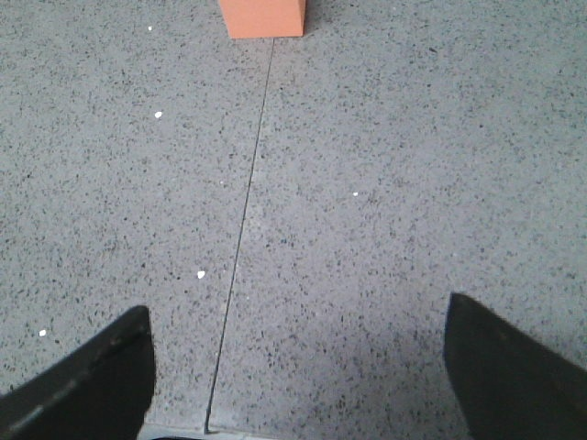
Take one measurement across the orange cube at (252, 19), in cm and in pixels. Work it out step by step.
True span ≈ 6.2 cm
Edge pixels: (224, 19), (304, 19)
Span in the image = 304 - 224 = 80 px
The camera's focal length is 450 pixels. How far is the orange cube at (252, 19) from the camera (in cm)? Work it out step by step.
Distance from the camera = focal length * true span / span in the image = 450 * 6.2 / 80 = 34.9 cm
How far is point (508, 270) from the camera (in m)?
0.267
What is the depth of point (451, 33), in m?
0.346
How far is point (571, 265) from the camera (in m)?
0.265
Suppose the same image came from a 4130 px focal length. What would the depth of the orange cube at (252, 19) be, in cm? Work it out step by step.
Distance from the camera = focal length * true span / span in the image = 4130 * 6.2 / 80 = 320.1 cm
